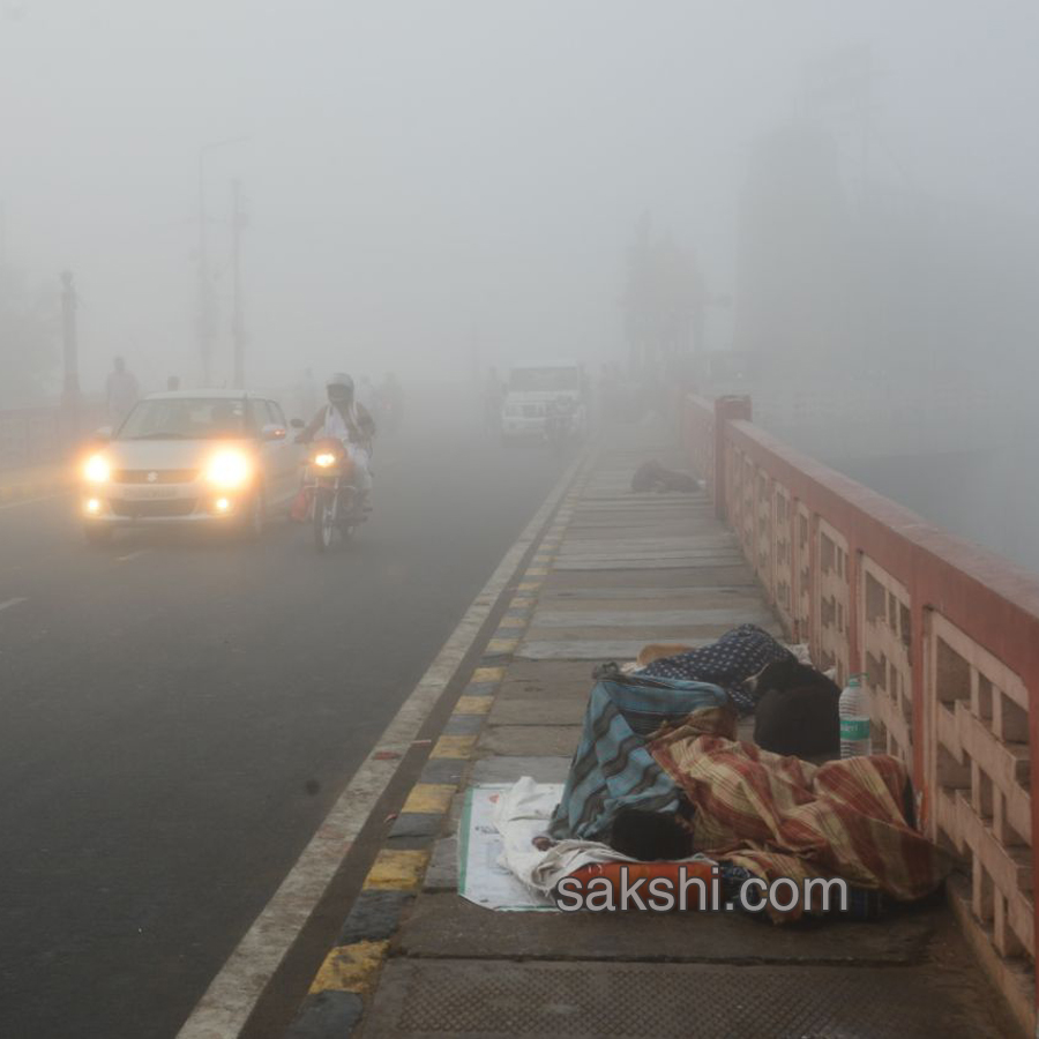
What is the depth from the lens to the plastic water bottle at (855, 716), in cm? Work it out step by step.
Edge pixels: (853, 675), (855, 756)
True size across the line of sight ≈ 27.9 cm
Apparent size = sqrt((855 - 853)^2 + (756 - 675)^2) = 81 px
Focal length ≈ 1690 px
Distance = focal length * true size / apparent size = 1690 * 27.9 / 81 = 582.1 cm
